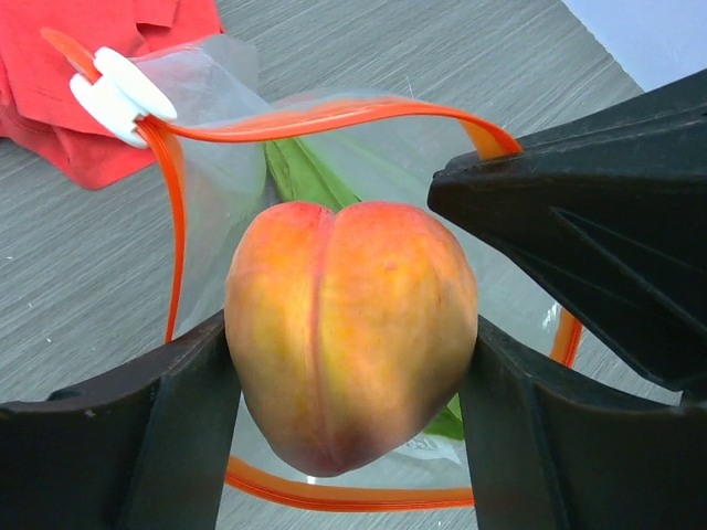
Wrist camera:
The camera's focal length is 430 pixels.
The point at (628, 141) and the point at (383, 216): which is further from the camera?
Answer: Comparing how far the point at (628, 141) and the point at (383, 216) are from the camera, the farther is the point at (383, 216).
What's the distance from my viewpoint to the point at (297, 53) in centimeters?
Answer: The camera is separated from the point at (297, 53) by 38.2cm.
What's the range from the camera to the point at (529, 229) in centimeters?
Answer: Measured from the camera, the point at (529, 229) is 11.1cm away.
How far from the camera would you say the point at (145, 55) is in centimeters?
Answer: Measured from the camera, the point at (145, 55) is 29.4cm away.
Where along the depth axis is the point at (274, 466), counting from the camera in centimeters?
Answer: The point at (274, 466) has a depth from the camera of 29.1cm.
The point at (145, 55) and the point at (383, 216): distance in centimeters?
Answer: In the real scene, the point at (145, 55) and the point at (383, 216) are separated by 27.4cm, point to point.
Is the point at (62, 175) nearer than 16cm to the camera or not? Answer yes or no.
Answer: no
